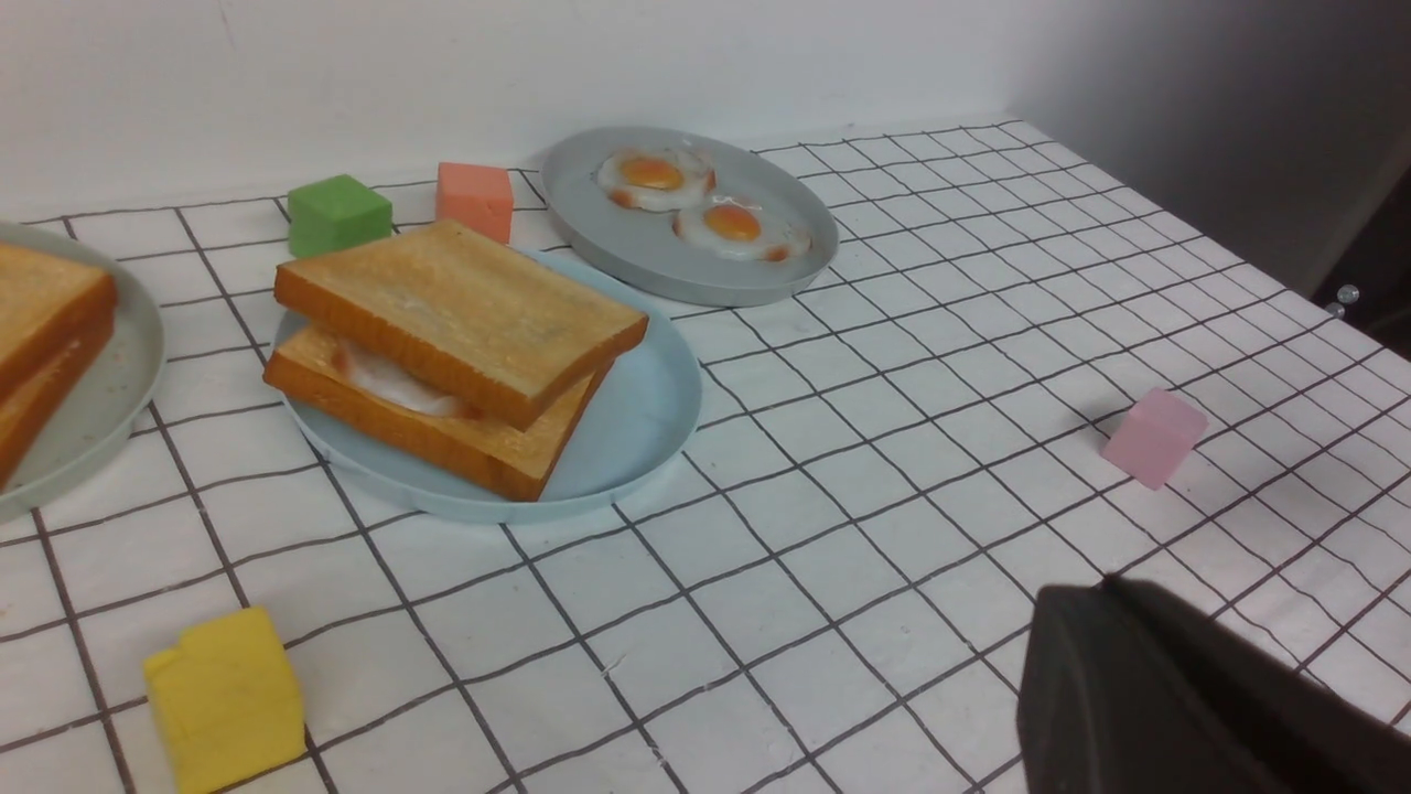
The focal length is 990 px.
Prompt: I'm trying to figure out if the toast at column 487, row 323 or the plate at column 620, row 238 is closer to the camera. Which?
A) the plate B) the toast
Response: B

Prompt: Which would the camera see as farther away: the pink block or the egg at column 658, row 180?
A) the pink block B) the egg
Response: B

